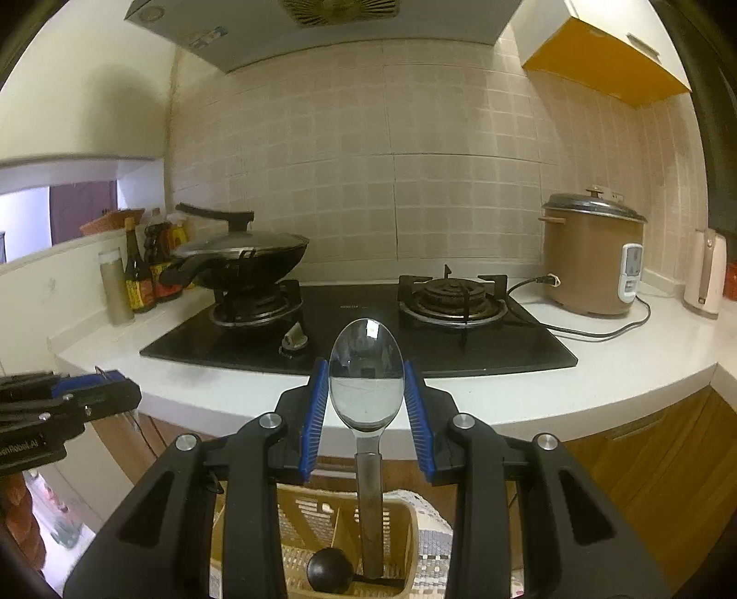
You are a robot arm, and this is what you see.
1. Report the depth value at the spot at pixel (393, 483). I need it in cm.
Somewhere near 29.9 centimetres.
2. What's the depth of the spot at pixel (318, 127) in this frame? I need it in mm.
About 691 millimetres.
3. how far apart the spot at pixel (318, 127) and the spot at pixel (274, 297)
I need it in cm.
My estimate is 50.5 centimetres.
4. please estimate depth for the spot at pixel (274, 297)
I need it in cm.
Estimated at 56.4 centimetres.
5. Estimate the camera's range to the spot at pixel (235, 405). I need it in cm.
Approximately 28.7 centimetres.
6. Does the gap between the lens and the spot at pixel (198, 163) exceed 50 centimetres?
yes
